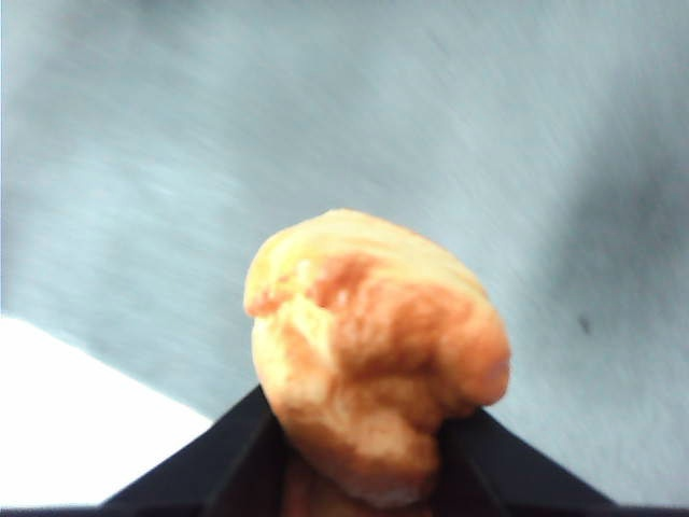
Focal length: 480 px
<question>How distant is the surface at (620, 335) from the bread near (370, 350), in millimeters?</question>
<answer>190</answer>
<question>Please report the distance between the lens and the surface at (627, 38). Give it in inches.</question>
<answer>9.1</answer>
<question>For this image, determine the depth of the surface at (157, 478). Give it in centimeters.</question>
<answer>7.2</answer>
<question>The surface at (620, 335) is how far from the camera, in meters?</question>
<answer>0.224</answer>
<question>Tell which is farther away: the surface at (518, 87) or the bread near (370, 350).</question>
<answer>surface at (518, 87)</answer>
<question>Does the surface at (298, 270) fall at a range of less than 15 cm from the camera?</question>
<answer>yes</answer>
